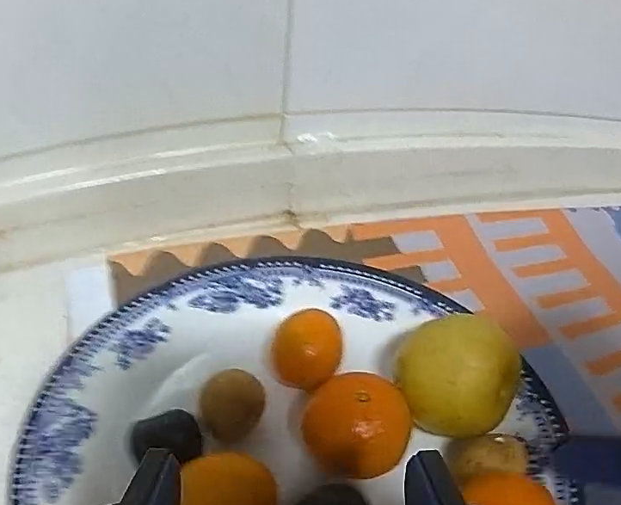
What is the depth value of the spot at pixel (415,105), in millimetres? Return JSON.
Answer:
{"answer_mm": 317}
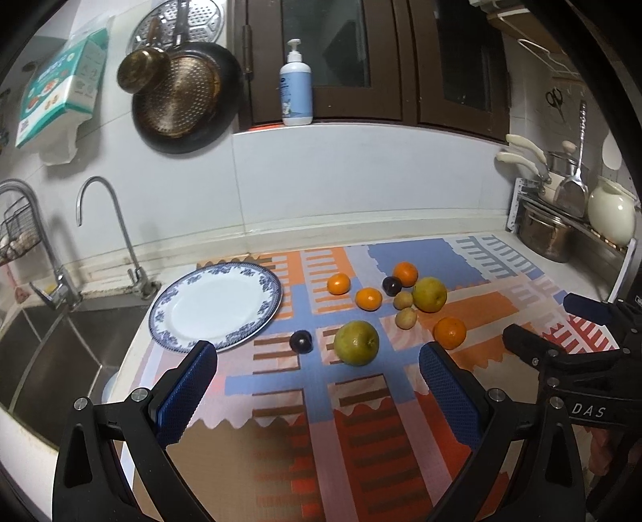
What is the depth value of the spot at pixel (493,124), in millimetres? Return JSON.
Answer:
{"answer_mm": 477}
